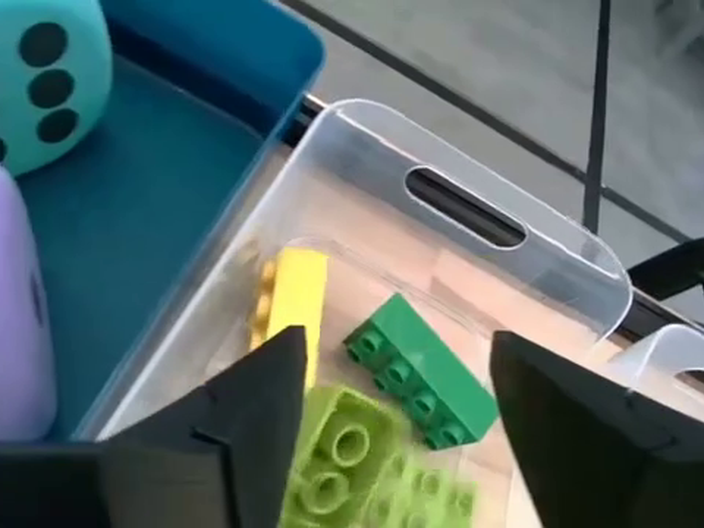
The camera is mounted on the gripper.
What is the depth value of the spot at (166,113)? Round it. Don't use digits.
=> Twenty-four centimetres.
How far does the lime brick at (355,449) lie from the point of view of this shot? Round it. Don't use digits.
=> Sixteen centimetres.
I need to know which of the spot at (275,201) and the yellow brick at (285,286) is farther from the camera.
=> The yellow brick at (285,286).
